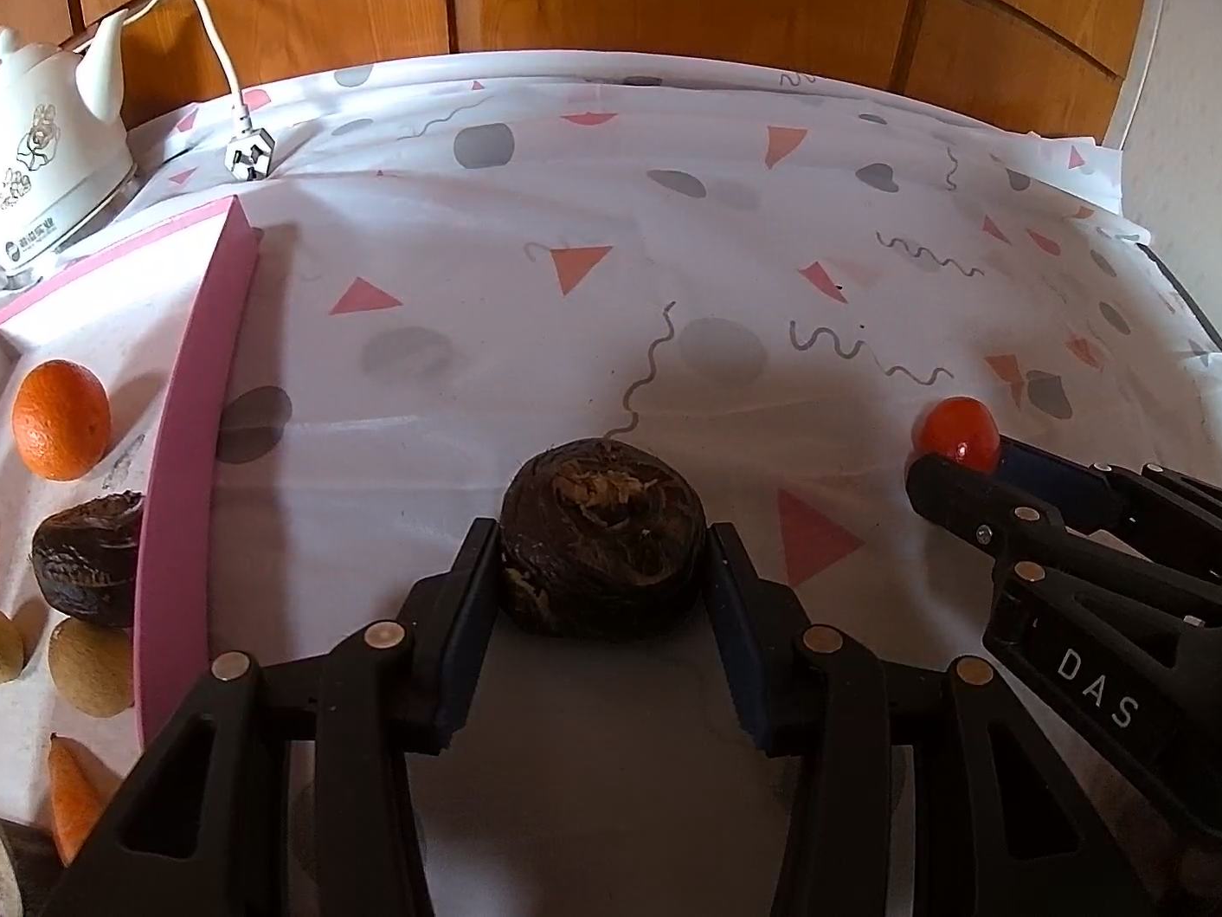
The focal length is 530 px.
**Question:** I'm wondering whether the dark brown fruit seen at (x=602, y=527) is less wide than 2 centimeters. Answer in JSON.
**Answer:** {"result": false}

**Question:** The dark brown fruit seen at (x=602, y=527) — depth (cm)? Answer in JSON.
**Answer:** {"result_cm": 10.2}

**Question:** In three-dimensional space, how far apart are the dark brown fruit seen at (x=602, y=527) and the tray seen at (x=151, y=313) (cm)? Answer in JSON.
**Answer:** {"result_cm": 21.2}

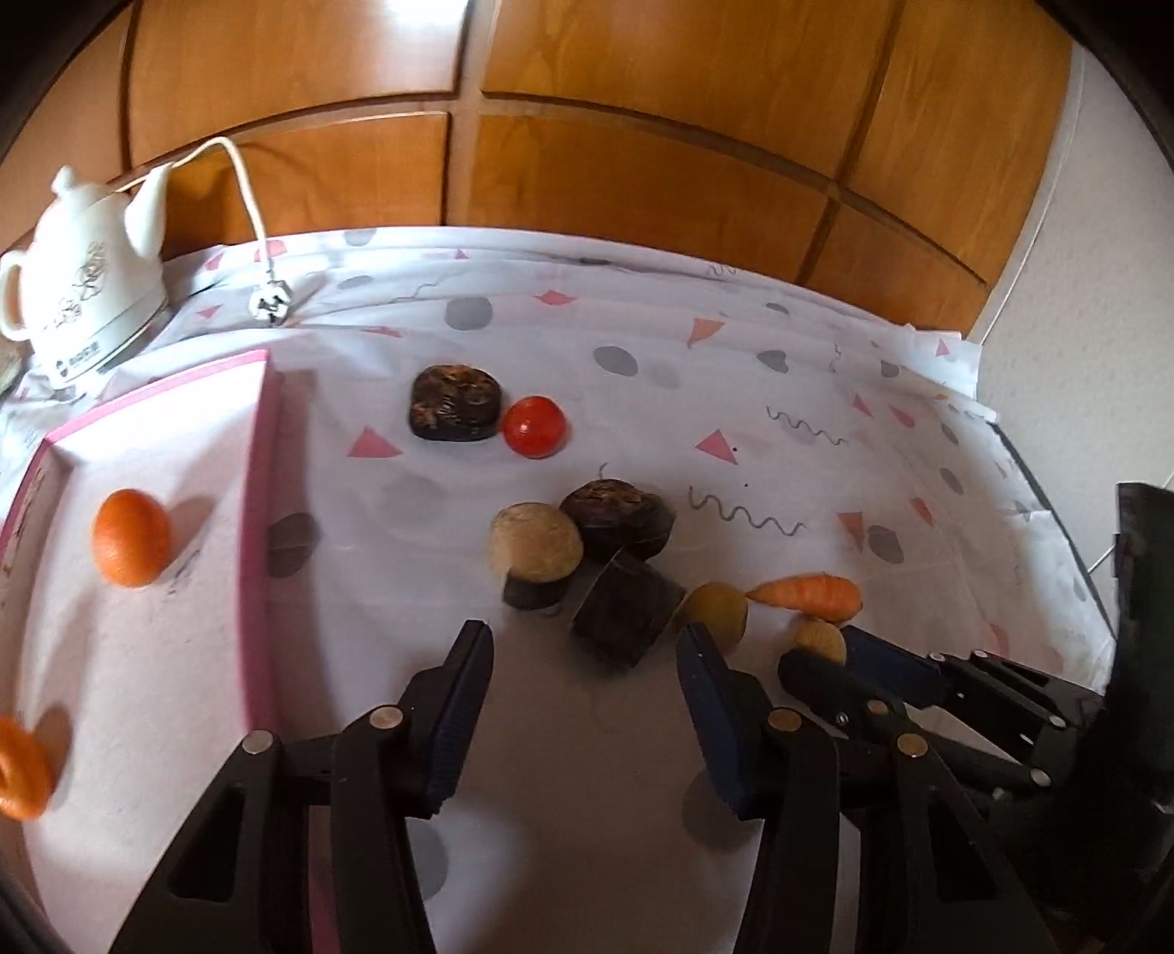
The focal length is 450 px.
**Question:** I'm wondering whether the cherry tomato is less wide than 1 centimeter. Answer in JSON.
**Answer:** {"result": false}

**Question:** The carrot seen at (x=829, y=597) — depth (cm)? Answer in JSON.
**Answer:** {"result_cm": 16.9}

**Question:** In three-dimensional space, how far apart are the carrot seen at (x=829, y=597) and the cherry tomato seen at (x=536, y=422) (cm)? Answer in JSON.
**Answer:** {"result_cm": 14.9}

